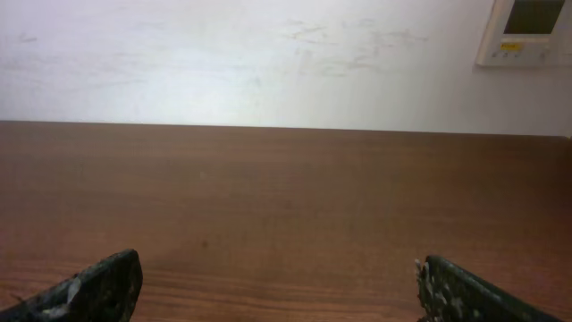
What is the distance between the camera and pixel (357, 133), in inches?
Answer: 23.8
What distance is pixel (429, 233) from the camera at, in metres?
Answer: 0.349
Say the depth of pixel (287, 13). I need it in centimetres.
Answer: 52.2
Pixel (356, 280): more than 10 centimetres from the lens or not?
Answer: yep
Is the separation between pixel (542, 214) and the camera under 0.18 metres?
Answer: nope
